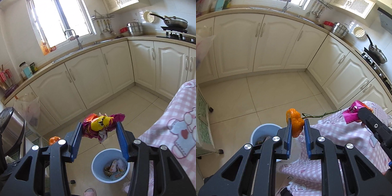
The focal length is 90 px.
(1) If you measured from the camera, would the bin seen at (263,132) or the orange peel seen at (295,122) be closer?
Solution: the orange peel
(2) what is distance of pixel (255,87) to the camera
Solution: 990 mm
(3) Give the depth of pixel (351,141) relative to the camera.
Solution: 213 mm
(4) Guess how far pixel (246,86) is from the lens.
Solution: 953 mm
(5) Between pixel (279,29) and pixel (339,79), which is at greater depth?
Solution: pixel (339,79)
